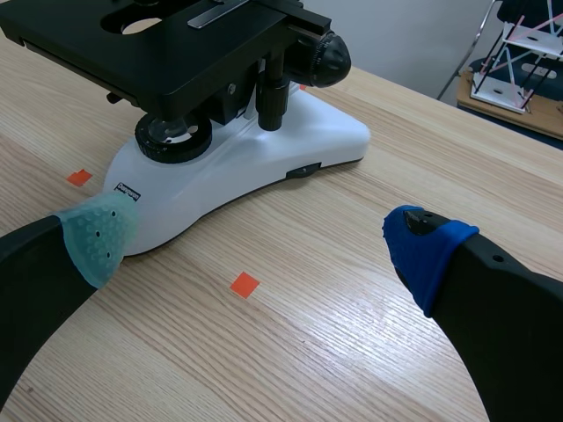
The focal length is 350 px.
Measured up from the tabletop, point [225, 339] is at 0.0 centimetres.
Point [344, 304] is 0.0 centimetres above the tabletop.
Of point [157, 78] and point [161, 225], point [157, 78] is higher.
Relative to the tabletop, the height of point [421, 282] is 20.2 centimetres.
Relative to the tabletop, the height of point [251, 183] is 2.6 centimetres.
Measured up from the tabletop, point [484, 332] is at 21.7 centimetres.
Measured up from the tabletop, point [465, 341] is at 20.8 centimetres.
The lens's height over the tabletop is 29.4 centimetres.
